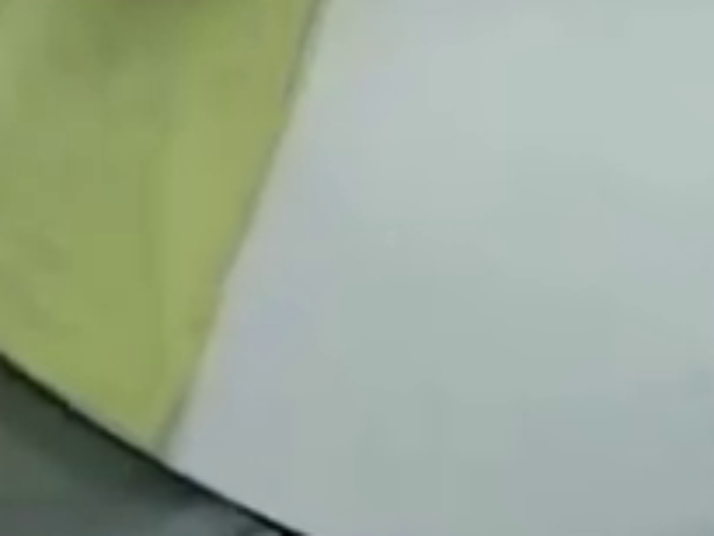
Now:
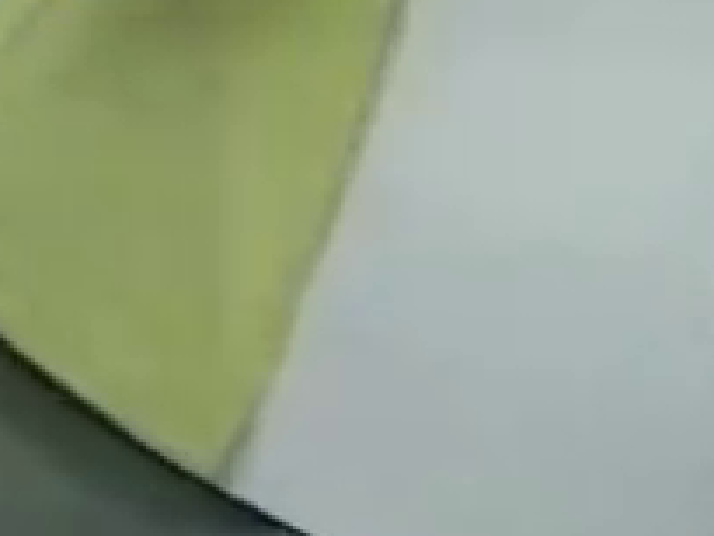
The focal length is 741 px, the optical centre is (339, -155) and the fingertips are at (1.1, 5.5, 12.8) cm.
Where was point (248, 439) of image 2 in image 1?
[182, 411]
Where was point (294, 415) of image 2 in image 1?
[224, 389]
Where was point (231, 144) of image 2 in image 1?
[169, 126]
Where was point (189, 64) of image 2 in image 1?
[133, 49]
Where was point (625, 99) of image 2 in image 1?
[546, 69]
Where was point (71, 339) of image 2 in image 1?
[25, 320]
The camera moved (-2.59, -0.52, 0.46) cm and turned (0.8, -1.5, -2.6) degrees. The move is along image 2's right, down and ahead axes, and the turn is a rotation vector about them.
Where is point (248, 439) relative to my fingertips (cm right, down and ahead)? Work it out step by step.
In image 1: (182, 411)
Lens distortion: too large to triangulate
Estimated depth ≈ 19.1 cm
Right of the camera ≈ -3.1 cm
Down from the camera ≈ 20.3 cm
From the fingertips = (right, down, depth) − fingertips = (-3.1, 20.3, 19.1) − (1.1, 5.5, 12.8) = (-4.2, 14.8, 6.3) cm
Would the fingertips close on that exact spot? no
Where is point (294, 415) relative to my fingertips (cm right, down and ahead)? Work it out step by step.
In image 1: (224, 389)
Lens distortion: too large to triangulate
Estimated depth ≈ 19.2 cm
Right of the camera ≈ -1.5 cm
Down from the camera ≈ 19.0 cm
From the fingertips = (right, down, depth) − fingertips = (-1.5, 19.0, 19.2) − (1.1, 5.5, 12.8) = (-2.6, 13.5, 6.4) cm
Would the fingertips close on that exact spot? no
